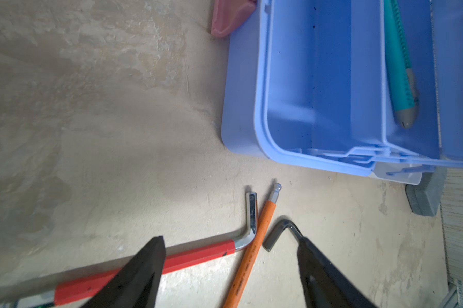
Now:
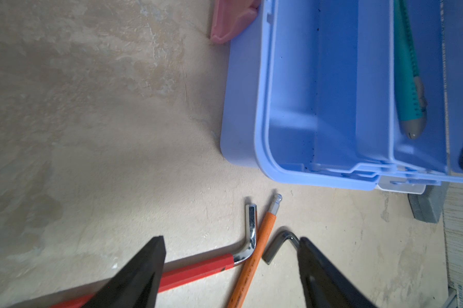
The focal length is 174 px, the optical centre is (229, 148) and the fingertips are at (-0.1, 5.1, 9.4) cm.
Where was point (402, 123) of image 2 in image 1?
[396, 112]
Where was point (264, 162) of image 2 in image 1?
[264, 142]
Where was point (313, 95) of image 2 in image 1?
[310, 90]
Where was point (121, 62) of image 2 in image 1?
[126, 53]
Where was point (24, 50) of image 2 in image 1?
[36, 40]
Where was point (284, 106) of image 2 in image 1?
[282, 99]
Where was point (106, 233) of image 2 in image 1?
[112, 216]
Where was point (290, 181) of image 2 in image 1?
[289, 162]
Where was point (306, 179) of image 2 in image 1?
[304, 161]
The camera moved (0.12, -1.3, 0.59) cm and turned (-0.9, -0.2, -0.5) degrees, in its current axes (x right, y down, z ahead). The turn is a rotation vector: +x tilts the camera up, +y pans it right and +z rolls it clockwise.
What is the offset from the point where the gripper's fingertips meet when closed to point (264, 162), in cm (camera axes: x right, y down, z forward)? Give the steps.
Match in image 1: (264, 142)
Lens distortion: small
With the camera's turn undone = (264, 142) rotated by (0.9, 0.2, 0.5) degrees = (265, 140)
Parallax in y = 140 − 162 = -22 px
Pixels from centre = 140 − 148 = -8 px
Depth = (focal length × move down − pixels from centre × move ahead) ÷ parallax = (174 × (-1.3) − (-8) × 0.59) ÷ (-22) = (-226.2 − (-4.72)) ÷ (-22) = -221.48 ÷ (-22) = 10.1 cm
Right of the camera = (x − centre x) × depth ÷ focal length = (264 − 229) × 10.1 ÷ 174 = 2.0 cm
Down from the camera = (y − centre y) × depth ÷ focal length = (162 − 148) × 10.1 ÷ 174 = 0.8 cm
Offset = (right, down, depth) − fingertips = (2.0, 0.8, 10.1) − (-0.1, 5.1, 9.4) = (2.1, -4.3, 0.7) cm
If I closed now, would that point be between the fingertips? no
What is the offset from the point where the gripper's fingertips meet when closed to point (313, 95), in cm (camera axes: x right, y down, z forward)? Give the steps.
Match in image 1: (310, 90)
Lens distortion: small
With the camera's turn undone = (310, 90) rotated by (0.9, 0.2, 0.5) degrees = (312, 88)
Parallax in y = 88 − 95 = -7 px, too small to triangulate
Depth ≈ 23.2 cm
Right of the camera ≈ 11.2 cm
Down from the camera ≈ -6.6 cm
Offset = (right, down, depth) − fingertips = (11.2, -6.6, 23.2) − (-0.1, 5.1, 9.4) = (11.3, -11.7, 13.8) cm
If I closed now, would that point be between the fingertips? no
